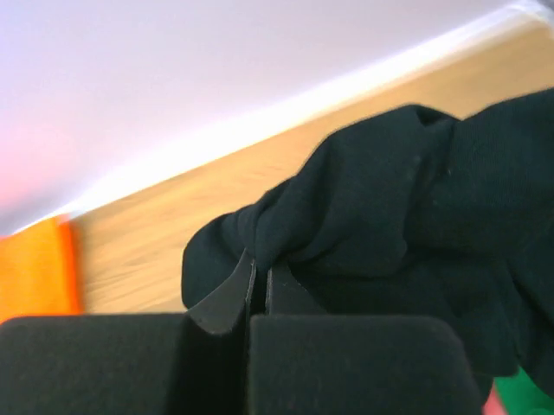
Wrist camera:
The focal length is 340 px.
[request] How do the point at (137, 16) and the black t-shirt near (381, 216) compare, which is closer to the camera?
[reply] Closer: the black t-shirt near (381, 216)
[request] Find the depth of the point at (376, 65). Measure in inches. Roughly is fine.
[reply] About 20 in from the camera.
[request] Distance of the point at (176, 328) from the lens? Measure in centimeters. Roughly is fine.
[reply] Roughly 4 cm from the viewpoint.
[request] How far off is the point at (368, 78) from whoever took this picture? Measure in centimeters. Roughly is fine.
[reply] Around 53 cm.
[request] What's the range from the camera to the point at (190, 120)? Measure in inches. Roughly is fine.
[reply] The depth is 22 in.
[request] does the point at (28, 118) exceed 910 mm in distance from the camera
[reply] no
